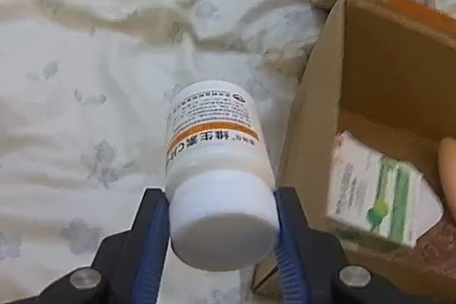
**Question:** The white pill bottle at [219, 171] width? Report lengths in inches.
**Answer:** 1.2 in

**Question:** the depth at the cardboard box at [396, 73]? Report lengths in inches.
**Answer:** 11.9 in

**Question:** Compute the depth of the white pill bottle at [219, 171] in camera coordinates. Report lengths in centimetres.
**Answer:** 10.9 cm

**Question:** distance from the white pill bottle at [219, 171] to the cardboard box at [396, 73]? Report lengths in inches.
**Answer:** 9.4 in

